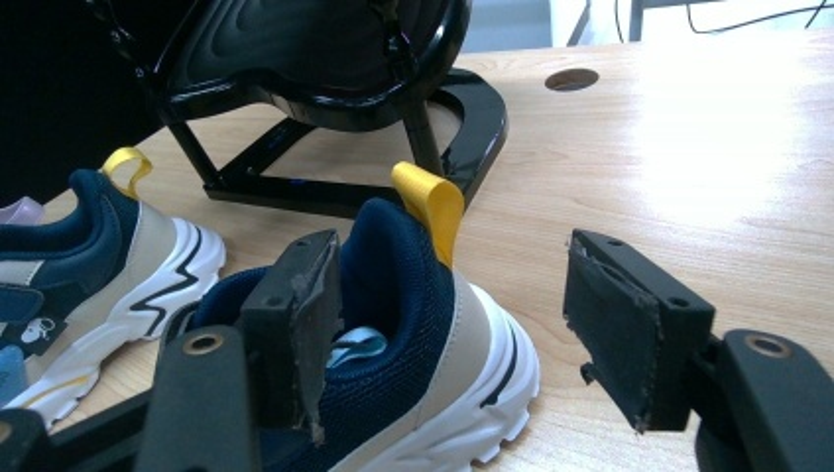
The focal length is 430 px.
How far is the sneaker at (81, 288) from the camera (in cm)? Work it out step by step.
True size ≈ 9.6 cm
Opposite edges: (27, 226), (127, 341)
Size in the image = √((127 − 27)² + (341 − 226)²) = 152 px
Distance from the camera = focal length × true size / size in the image = 430 × 9.6 / 152 = 27.2 cm
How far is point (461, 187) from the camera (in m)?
0.305
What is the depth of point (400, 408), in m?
0.143
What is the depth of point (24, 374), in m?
0.239
